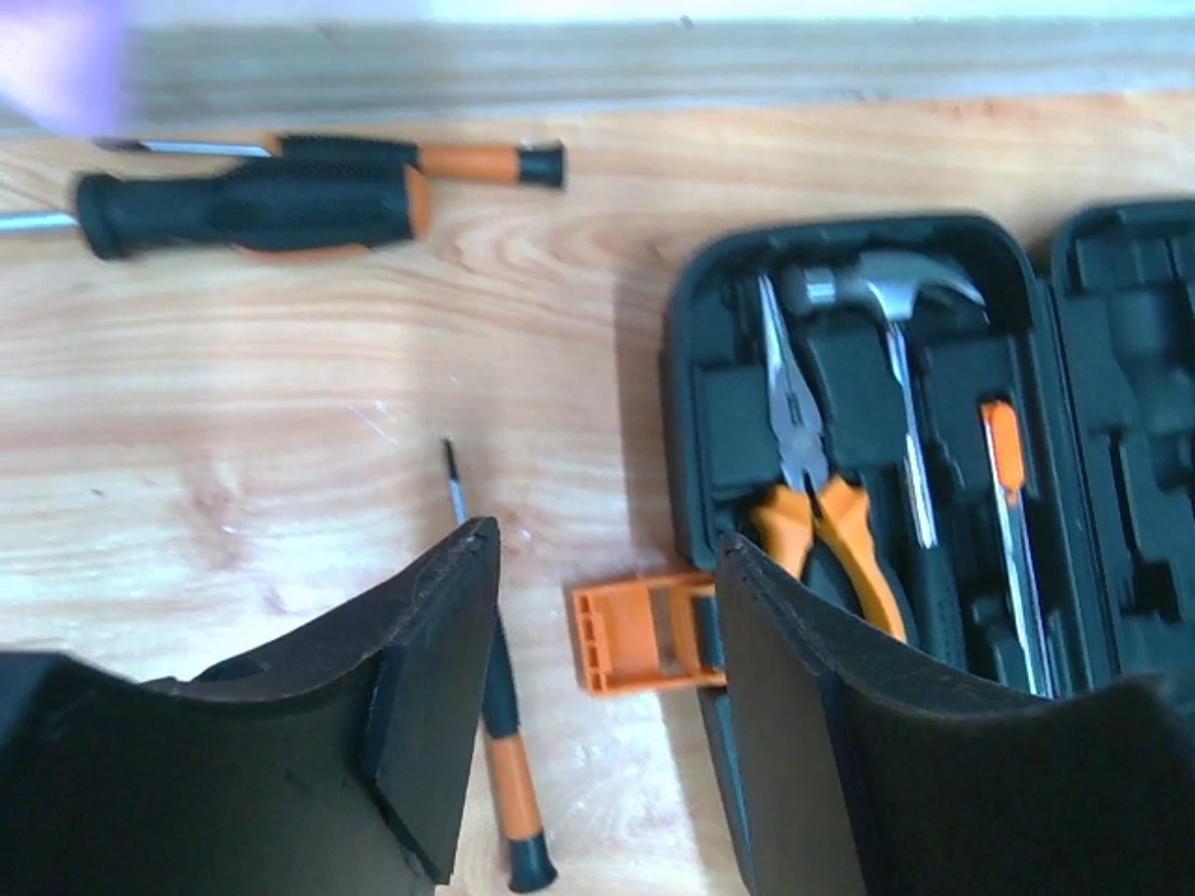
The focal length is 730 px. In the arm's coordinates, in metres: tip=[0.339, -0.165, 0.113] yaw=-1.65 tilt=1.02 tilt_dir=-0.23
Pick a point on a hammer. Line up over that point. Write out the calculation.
Hammer: pixel (885, 280)
Where the gripper would land: (536, 545)
Gap right in the image ≈ 0.117 m
Gap up in the image ≈ 0.096 m
Image right, in the arm's axes = (cos(yaw), sin(yaw)) = (cos(-1.65), sin(-1.65)) = (-0.079, -0.997)
Image up, in the arm's axes = (-sin(yaw), cos(yaw)) = (0.997, -0.079)
Move = gap right * image right + gap up * image up = 0.117 * (-0.079, -0.997) + 0.096 * (0.997, -0.079) = (0.086, -0.124) m
Goal = tip + move = (0.339, -0.165) + (0.086, -0.124) = (0.425, -0.289) m
Length of the move = sqrt(0.086^2 + (-0.124)^2) = 0.151 m
Lined up to begin with (within 0.02 m)? 0.151 >= 0.02, so no
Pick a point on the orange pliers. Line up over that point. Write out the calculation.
Orange pliers: pixel (815, 504)
Where the gripper would land: (536, 545)
Gap right in the image ≈ 0.091 m
Gap up in the image ≈ 0.015 m
Image right, in the arm's axes = (cos(yaw), sin(yaw)) = (cos(-1.65), sin(-1.65)) = (-0.079, -0.997)
Image up, in the arm's axes = (-sin(yaw), cos(yaw)) = (0.997, -0.079)
Move = gap right * image right + gap up * image up = 0.091 * (-0.079, -0.997) + 0.015 * (0.997, -0.079) = (0.008, -0.092) m
Goal = tip + move = (0.339, -0.165) + (0.008, -0.092) = (0.347, -0.257) m
Length of the move = sqrt(0.008^2 + (-0.092)^2) = 0.092 m
Lined up to begin with (within 0.02 m)? 0.092 >= 0.02, so no
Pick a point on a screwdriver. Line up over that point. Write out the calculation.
Screwdriver: pixel (499, 163)
Where the gripper would land: (536, 545)
Gap right in the image ≈ -0.020 m
Gap up in the image ≈ 0.125 m
Image right, in the arm's axes = (cos(yaw), sin(yaw)) = (cos(-1.65), sin(-1.65)) = (-0.079, -0.997)
Image up, in the arm's axes = (-sin(yaw), cos(yaw)) = (0.997, -0.079)
Move = gap right * image right + gap up * image up = -0.020 * (-0.079, -0.997) + 0.125 * (0.997, -0.079) = (0.126, 0.010) m
Goal = tip + move = (0.339, -0.165) + (0.126, 0.010) = (0.465, -0.155) m
Length of the move = sqrt(0.126^2 + 0.010^2) = 0.126 m
Lined up to begin with (within 0.02 m)? 0.126 >= 0.02, so no
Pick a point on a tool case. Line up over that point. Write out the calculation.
Tool case: pixel (1080, 336)
Where the gripper would land: (536, 545)
Gap right in the image ≈ 0.213 m
Gap up in the image ≈ 0.088 m
Image right, in the arm's axes = (cos(yaw), sin(yaw)) = (cos(-1.65), sin(-1.65)) = (-0.079, -0.997)
Image up, in the arm's axes = (-sin(yaw), cos(yaw)) = (0.997, -0.079)
Move = gap right * image right + gap up * image up = 0.213 * (-0.079, -0.997) + 0.088 * (0.997, -0.079) = (0.071, -0.219) m
Goal = tip + move = (0.339, -0.165) + (0.071, -0.219) = (0.410, -0.384) m
Length of the move = sqrt(0.071^2 + (-0.219)^2) = 0.230 m
Lined up to begin with (within 0.02 m)? 0.230 >= 0.02, so no
